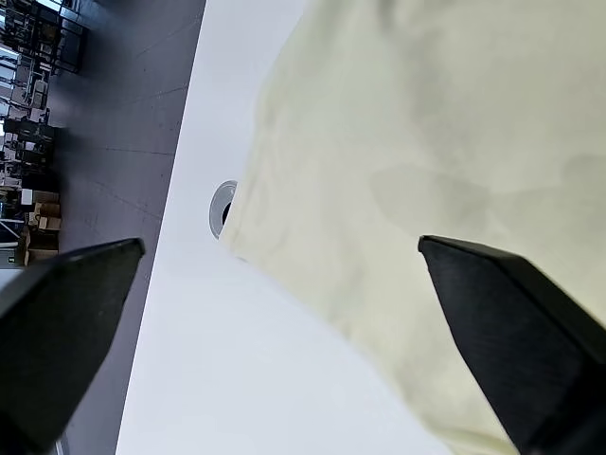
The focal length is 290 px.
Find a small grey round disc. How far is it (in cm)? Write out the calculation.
Pixel: (223, 194)
Edge pixels: (211, 231), (228, 181)
Apparent size = sqrt((228 - 211)**2 + (231 - 181)**2) = 53 px
True size ~ 5.9 cm
Distance from the camera = focal length * true size / apparent size = 290 * 5.9 / 53 = 32.3 cm
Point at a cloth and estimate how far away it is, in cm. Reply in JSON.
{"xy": [418, 118], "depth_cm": 16.6}
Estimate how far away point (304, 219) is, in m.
0.222
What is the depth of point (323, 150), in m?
0.217
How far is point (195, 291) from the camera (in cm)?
33.2
